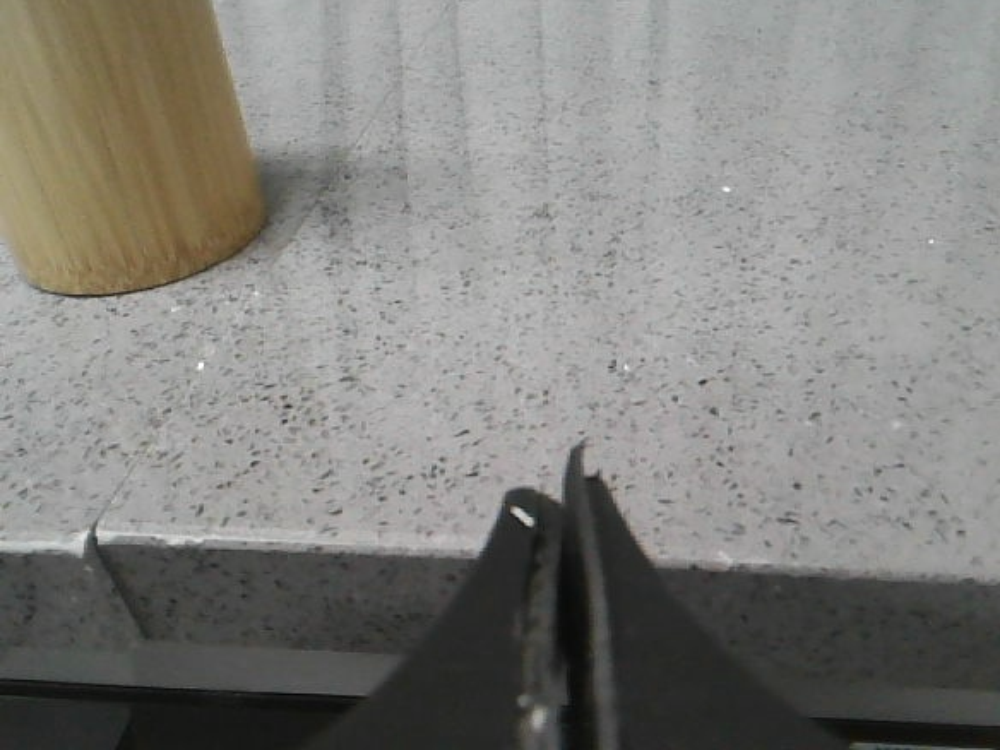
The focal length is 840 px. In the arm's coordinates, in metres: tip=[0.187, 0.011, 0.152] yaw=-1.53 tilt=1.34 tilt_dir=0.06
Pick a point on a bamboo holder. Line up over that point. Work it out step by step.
Bamboo holder: at (110, 98)
Where the gripper would land: (585, 738)
Offset right in the picture ≈ -0.121 m
Offset up in the picture ≈ 0.148 m
Picture right, in the arm's axes = (cos(yaw), sin(yaw)) = (cos(-1.53), sin(-1.53)) = (0.041, -0.999)
Picture up, in the arm's axes = (-sin(yaw), cos(yaw)) = (0.999, 0.041)
Move = offset right * picture right + offset up * picture up = -0.121 * (0.041, -0.999) + 0.148 * (0.999, 0.041) = (0.143, 0.127) m
Goal = tip + move = (0.187, 0.011) + (0.143, 0.127) = (0.330, 0.138) m
Distance to move = sqrt(0.143^2 + 0.127^2) = 0.191 m
Lined up before the move (within 0.02 m)? 0.191 >= 0.02, so no
